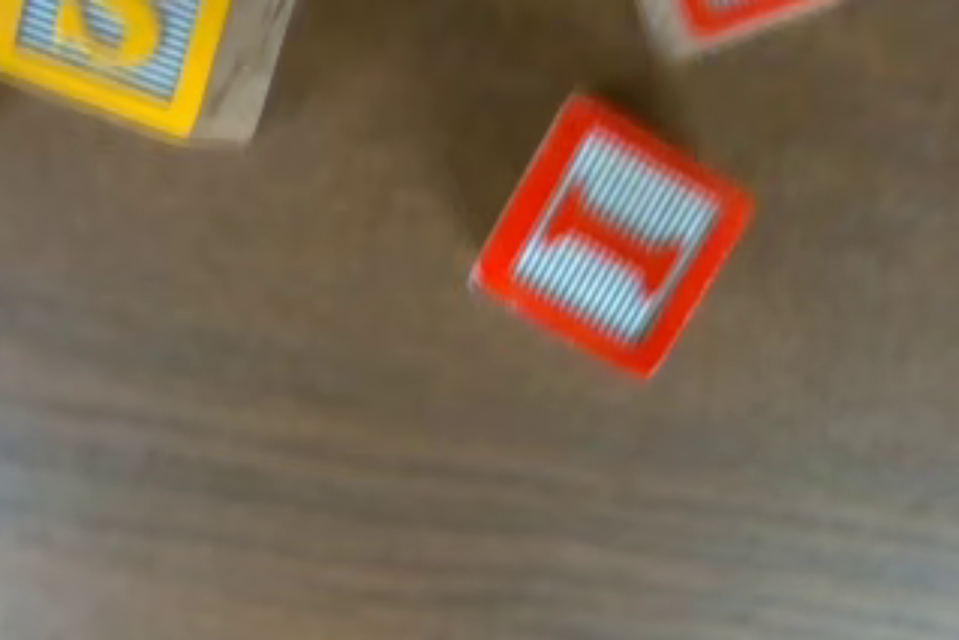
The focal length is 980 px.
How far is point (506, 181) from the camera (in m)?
0.17
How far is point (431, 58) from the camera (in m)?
0.16
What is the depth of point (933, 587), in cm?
18.6
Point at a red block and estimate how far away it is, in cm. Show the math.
Position in the image: (620, 229)
Opposite edges: (556, 331), (667, 146)
Span in the image = √((667 - 556)² + (331 - 146)²) = 216 px
Physical span ≈ 3.0 cm
Distance = focal length · physical span / span in the image = 980 · 3.0 / 216 = 13.6 cm
